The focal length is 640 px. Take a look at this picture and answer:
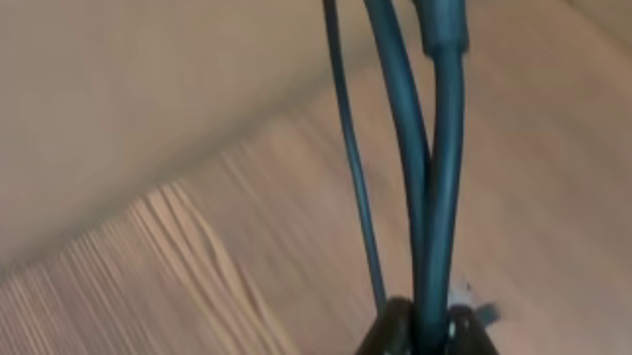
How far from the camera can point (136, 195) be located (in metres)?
0.522

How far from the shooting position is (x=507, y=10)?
571 mm

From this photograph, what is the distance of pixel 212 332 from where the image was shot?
46.7 centimetres

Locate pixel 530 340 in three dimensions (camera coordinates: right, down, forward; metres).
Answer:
(0.149, 0.114, 0.436)

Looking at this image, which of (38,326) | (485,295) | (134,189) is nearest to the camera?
(485,295)

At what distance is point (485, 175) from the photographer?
0.496m

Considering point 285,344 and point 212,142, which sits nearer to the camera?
point 285,344

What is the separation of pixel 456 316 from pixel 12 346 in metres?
0.457

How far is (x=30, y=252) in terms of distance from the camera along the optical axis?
507 mm

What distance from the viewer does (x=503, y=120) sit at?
51.7 centimetres

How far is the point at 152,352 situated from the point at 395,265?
0.172 metres

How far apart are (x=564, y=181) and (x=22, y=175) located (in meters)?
0.380

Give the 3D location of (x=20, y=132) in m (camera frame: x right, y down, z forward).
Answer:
(-0.171, -0.028, 0.414)

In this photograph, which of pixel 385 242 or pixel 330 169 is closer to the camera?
pixel 385 242

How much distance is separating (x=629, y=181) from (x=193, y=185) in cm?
34.3

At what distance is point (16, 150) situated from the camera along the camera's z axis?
1.387ft

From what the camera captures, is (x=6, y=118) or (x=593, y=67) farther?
(x=593, y=67)

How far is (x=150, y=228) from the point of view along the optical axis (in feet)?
1.665

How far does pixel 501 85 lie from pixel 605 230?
0.152m

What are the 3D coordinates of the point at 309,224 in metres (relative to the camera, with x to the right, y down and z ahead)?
(-0.003, 0.035, 0.494)

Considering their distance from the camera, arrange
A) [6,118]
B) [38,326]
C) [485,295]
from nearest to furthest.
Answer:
[6,118]
[485,295]
[38,326]

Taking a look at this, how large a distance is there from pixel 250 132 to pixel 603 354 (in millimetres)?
316

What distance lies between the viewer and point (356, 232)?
19.15 inches
